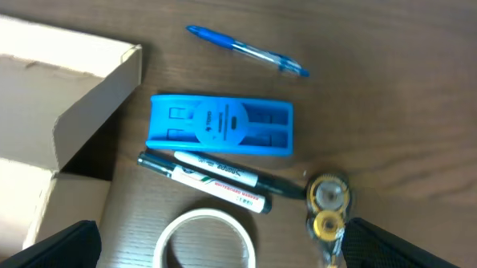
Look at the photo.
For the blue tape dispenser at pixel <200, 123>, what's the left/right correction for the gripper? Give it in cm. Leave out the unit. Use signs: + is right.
-1.8
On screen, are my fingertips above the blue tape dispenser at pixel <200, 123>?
no
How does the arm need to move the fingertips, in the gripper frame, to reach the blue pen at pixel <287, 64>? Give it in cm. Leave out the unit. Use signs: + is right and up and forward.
[7.4, 3.2, 22.2]
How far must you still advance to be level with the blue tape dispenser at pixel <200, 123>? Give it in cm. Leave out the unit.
16.2
